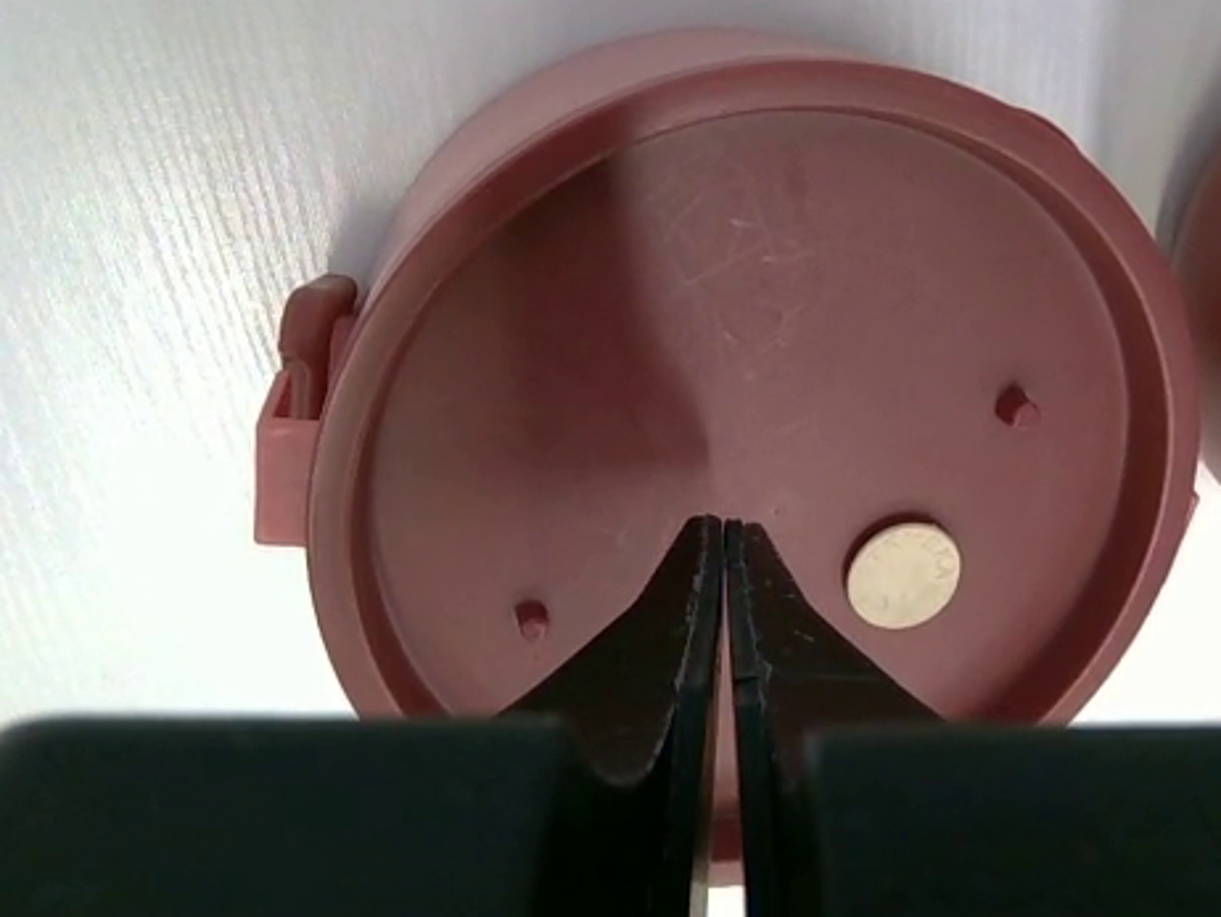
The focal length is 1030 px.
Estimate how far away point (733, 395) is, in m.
0.161
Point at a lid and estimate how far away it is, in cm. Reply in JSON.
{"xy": [825, 299], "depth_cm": 15.8}
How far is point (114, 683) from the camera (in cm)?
22.2
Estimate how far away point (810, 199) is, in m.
0.150
